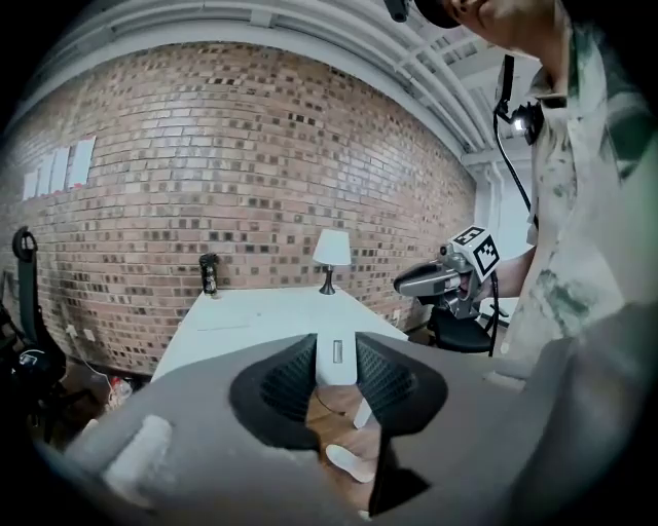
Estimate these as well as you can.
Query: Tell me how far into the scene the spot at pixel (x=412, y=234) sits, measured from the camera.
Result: Approximately 1311 mm
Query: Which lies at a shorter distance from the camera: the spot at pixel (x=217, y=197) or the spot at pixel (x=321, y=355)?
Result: The spot at pixel (x=321, y=355)
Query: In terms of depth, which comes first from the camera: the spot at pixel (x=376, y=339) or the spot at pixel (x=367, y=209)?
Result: The spot at pixel (x=376, y=339)
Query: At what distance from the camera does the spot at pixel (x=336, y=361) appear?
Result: Approximately 96 mm
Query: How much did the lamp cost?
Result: I can't tell the lamp's price from the photo.
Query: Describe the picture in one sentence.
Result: A fisheye view past dark gripper fingers shows a white table with a small lamp and a dark object on it, in front of a brick wall, with a person on the right holding a gripper device with black-and-white markers.
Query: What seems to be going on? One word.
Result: Demonstration
